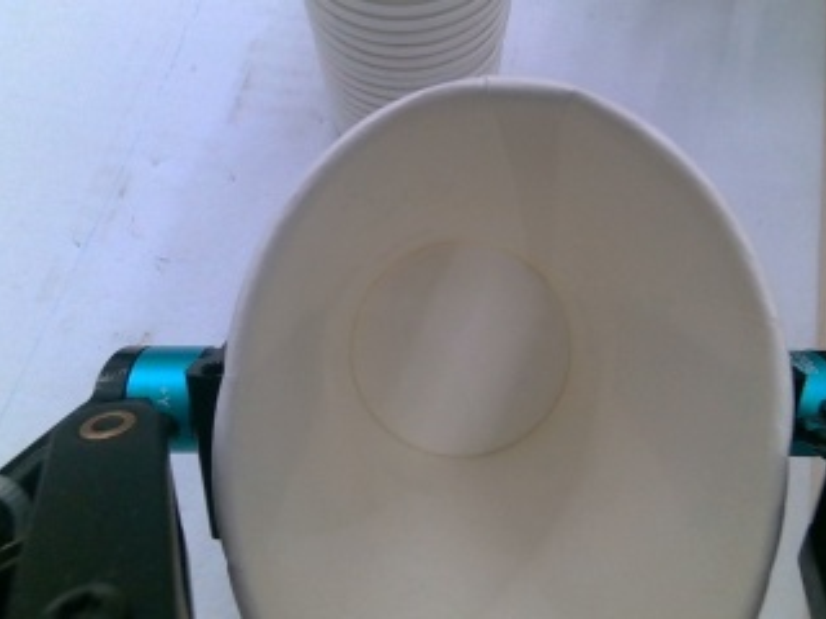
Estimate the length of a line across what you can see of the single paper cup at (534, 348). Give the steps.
True size: about 7.4 cm
Endpoints: (228, 348), (785, 348)
Apparent size = 785 - 228 = 557 px
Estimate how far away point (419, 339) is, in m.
0.118
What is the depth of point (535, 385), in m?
0.117
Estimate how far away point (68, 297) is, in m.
0.229
